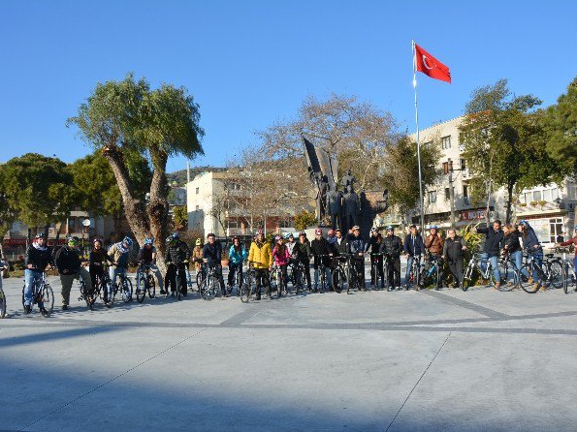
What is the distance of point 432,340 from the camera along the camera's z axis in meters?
8.16

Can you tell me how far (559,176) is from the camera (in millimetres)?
41704

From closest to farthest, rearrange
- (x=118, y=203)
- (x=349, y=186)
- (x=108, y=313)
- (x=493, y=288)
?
(x=108, y=313), (x=493, y=288), (x=349, y=186), (x=118, y=203)

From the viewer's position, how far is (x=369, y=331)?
9061 mm

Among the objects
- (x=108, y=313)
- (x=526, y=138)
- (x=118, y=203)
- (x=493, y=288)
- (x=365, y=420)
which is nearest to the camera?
(x=365, y=420)

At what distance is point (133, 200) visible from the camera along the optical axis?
21.8m

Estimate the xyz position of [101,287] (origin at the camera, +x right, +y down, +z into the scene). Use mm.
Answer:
(-4577, 1743, 13639)

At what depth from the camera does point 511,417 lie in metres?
4.85

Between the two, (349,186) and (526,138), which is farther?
(526,138)

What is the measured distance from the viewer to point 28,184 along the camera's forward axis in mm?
46506

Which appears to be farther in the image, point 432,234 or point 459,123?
point 459,123

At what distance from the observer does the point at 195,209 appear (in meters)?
79.9

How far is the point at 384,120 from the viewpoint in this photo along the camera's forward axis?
130 ft

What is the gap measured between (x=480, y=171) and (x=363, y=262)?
110ft

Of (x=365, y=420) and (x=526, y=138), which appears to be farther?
(x=526, y=138)

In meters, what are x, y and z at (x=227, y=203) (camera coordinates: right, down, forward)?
(-6.36, -1.26, 57.93)

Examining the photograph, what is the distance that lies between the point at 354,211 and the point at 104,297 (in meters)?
9.69

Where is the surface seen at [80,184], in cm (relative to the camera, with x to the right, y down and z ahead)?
(-1925, -292, 5176)

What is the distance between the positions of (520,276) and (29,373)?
1159 centimetres

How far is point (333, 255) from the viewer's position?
15.4 m

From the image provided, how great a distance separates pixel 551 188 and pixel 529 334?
166ft

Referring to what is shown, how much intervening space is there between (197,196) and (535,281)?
6807cm

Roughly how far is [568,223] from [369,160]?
80.7 ft
